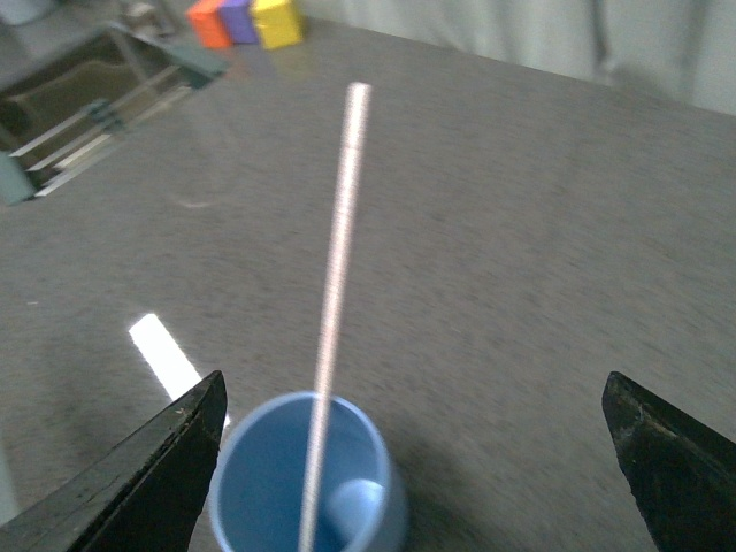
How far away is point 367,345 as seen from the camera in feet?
1.142

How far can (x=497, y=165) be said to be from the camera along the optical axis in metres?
0.431

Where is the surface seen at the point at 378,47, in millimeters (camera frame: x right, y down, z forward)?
(15, -327, 637)

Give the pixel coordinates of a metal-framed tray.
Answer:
[92, 93]

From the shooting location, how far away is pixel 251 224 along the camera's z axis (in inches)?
18.76

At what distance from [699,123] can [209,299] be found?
0.461 meters

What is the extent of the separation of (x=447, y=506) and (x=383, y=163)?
0.333 metres

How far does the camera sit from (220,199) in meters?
0.519

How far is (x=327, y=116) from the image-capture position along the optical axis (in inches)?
22.21

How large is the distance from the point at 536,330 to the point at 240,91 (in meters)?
0.564

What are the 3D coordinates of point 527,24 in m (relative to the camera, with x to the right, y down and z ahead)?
(0.174, -0.282, 0.497)

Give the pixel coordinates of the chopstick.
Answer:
[339, 253]

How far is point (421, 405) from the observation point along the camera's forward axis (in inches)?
12.10

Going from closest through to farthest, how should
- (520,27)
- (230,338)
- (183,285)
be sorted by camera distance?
(230,338) < (183,285) < (520,27)

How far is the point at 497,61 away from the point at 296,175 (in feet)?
0.897

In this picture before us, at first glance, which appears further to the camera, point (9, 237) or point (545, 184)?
point (9, 237)

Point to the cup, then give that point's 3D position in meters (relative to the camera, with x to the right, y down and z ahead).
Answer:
(266, 482), at (-0.051, 0.101, 0.228)

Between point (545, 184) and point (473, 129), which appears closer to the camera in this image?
point (545, 184)

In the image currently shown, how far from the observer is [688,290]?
1.001 feet

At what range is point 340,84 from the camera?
1.980 feet
